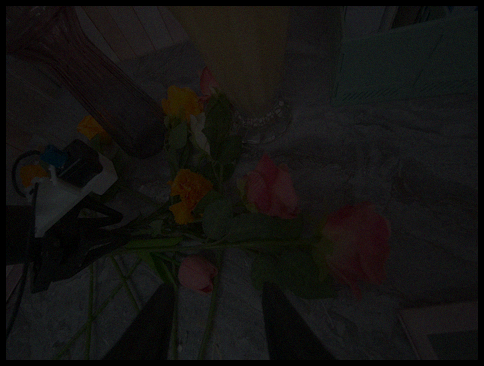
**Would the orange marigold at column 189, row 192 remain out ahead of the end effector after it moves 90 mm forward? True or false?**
True.

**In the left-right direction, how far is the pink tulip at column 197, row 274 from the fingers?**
Left: 27 mm.

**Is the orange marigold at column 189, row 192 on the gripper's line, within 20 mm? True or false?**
False.

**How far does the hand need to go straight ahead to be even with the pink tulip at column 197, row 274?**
~97 mm.

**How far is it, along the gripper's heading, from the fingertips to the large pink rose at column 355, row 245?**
~55 mm.

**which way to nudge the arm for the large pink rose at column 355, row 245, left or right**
Right.

